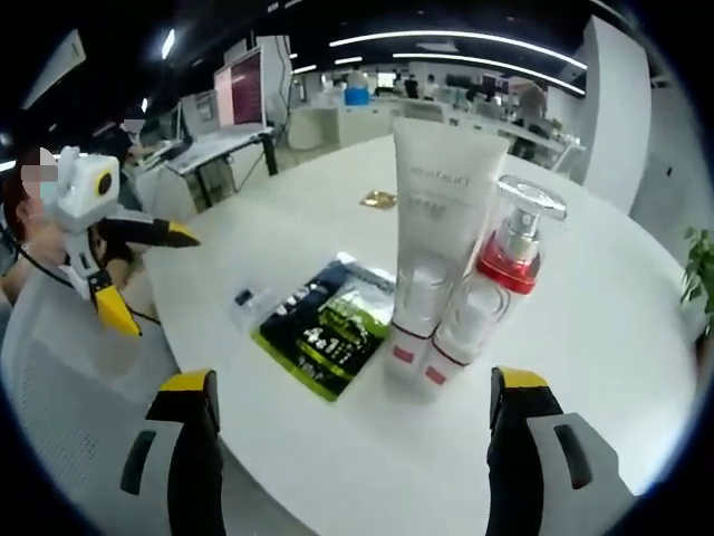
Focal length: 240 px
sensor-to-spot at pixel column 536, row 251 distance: 10 cm
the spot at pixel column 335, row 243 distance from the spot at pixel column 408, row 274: 23 cm
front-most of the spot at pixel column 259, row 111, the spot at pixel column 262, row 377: The spot at pixel column 262, row 377
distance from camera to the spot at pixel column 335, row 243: 34 cm
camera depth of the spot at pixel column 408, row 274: 12 cm
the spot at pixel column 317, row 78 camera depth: 403 cm
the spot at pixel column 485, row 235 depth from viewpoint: 11 cm
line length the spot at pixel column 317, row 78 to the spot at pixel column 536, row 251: 591 cm
